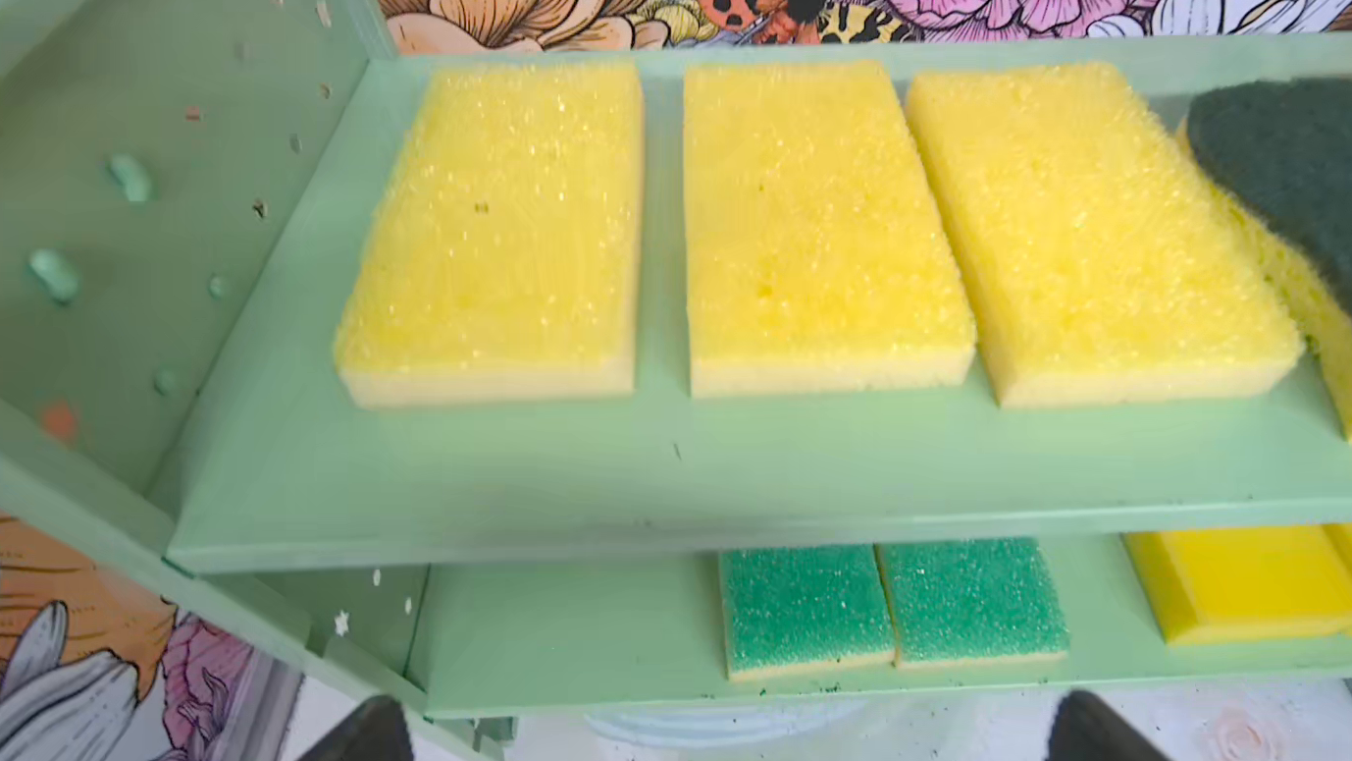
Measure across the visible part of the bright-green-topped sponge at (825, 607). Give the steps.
True size: about 6.5 cm
Edge pixels: (724, 616), (885, 603)
Size in the image = sqrt((885 - 724)^2 + (616 - 603)^2) = 162 px
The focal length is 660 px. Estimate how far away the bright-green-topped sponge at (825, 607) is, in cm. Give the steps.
Distance from the camera = focal length * true size / size in the image = 660 * 6.5 / 162 = 26.5 cm
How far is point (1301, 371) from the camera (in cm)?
17.2
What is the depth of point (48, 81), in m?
0.134
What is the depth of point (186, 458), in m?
0.161
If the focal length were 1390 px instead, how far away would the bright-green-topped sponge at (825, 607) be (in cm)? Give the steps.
Distance from the camera = focal length * true size / size in the image = 1390 * 6.5 / 162 = 55.8 cm
